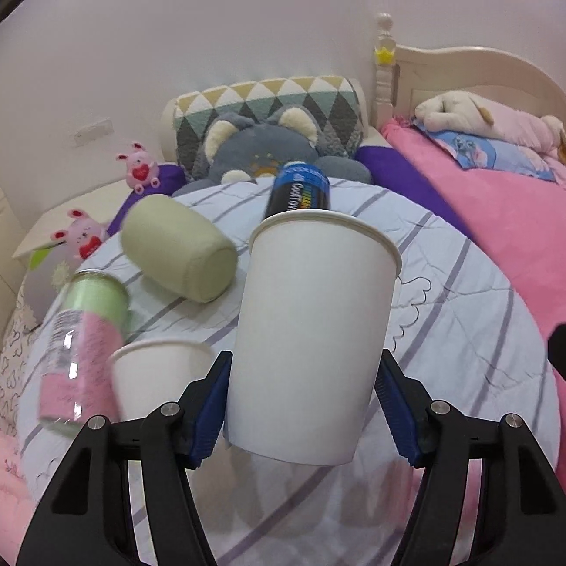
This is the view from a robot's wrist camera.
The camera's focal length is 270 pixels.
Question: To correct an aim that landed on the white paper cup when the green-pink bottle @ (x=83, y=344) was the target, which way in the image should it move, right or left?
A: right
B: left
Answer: B: left

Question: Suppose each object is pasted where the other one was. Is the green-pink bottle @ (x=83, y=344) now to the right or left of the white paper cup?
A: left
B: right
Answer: B: right

